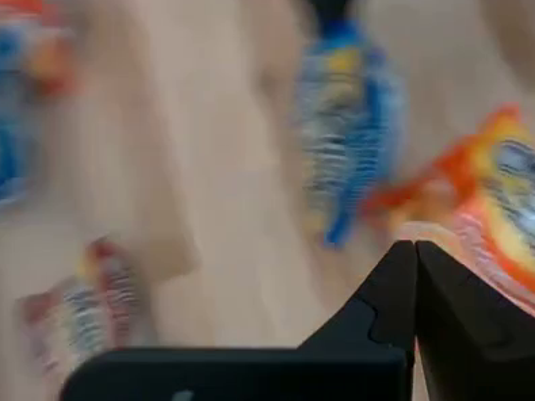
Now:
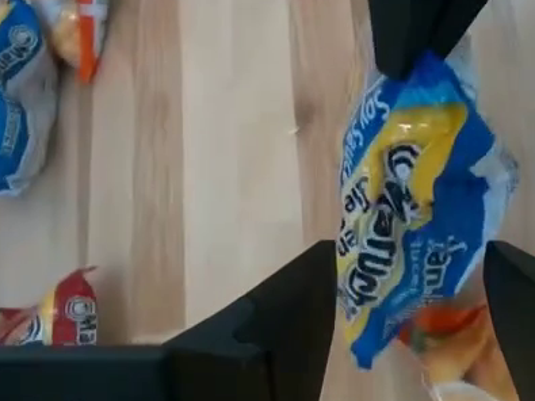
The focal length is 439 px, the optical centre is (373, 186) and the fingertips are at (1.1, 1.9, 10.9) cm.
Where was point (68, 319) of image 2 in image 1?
[105, 272]
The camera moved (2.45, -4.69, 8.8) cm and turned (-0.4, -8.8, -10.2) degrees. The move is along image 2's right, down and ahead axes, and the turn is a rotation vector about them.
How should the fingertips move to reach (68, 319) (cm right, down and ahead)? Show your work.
Match in image 1: (105, 272)
Lens distortion: small
Without the rotation = (105, 272) rotated by (0.4, 8.8, 10.2) degrees = (181, 223)
Parallax in x = 181 - 68 = 113 px
Pixels from centre = 181 - 373 = -192 px
Depth = (focal length * move right - pixels from centre * move ahead) / parallax = (439 * 2.45 - (-192) * 8.8) / 113 = (1075.55 - (-1689.6)) / 113 = 2765.15 / 113 = 24.5 cm
Right of the camera ≈ -17.3 cm
Down from the camera ≈ 7.5 cm
Offset = (right, down, depth) - fingertips = (-17.3, 7.5, 24.5) - (1.1, 1.9, 10.9) = (-18.4, 5.6, 13.6) cm
Between the fingers? no
